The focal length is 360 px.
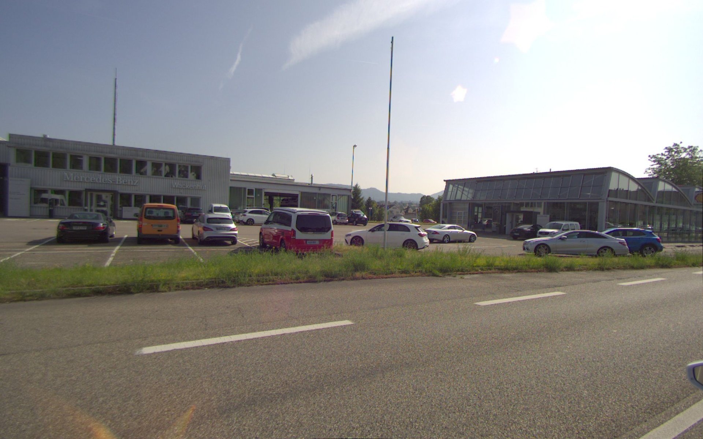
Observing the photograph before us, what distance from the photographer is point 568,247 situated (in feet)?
59.6

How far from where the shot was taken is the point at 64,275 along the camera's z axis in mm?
7874

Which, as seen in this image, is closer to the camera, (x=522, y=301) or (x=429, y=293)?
(x=522, y=301)

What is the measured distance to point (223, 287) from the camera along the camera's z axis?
8.37 m

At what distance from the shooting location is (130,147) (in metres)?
33.9

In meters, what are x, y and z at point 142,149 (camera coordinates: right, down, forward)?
(-20.12, -6.66, 34.37)

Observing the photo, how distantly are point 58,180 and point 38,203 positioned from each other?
236 centimetres

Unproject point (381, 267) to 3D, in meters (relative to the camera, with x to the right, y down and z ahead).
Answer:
(0.83, 1.33, 10.97)

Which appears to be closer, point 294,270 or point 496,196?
point 294,270

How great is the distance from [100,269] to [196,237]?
10959mm

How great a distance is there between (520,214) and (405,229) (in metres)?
29.0

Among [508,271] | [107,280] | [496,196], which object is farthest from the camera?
[496,196]

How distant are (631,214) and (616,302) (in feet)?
120

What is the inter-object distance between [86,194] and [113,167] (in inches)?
249

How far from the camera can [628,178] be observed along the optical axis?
35.5 metres

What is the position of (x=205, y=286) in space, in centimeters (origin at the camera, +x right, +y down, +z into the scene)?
(-345, 144, 835)

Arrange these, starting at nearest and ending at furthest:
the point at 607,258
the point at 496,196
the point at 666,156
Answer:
the point at 607,258, the point at 496,196, the point at 666,156

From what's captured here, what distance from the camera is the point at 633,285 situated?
962 centimetres

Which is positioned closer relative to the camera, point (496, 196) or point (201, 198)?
point (201, 198)

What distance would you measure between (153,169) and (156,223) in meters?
26.9

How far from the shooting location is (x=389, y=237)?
706 inches

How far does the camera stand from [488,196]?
144 ft

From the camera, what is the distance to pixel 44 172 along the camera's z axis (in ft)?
101
